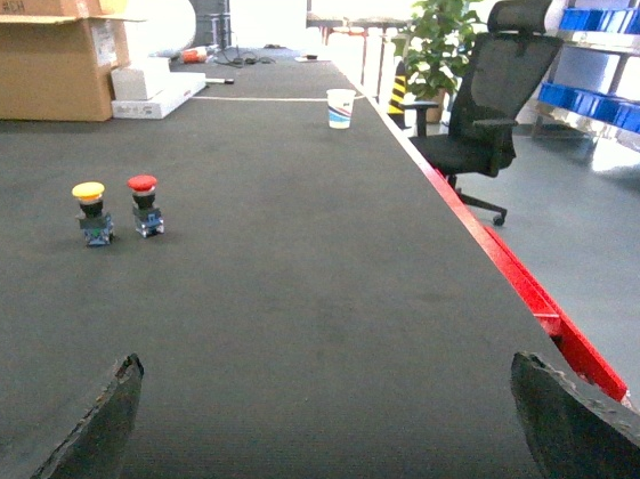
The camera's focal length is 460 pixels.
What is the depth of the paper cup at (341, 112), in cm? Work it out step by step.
Actual size ≈ 9.7 cm
Edge pixels: (341, 89), (341, 129)
Apparent size = 129 − 89 = 40 px
Distance = focal length × actual size / apparent size = 460 × 9.7 / 40 = 111.5 cm
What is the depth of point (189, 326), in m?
0.473
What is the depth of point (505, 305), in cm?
51.4
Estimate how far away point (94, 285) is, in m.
0.537
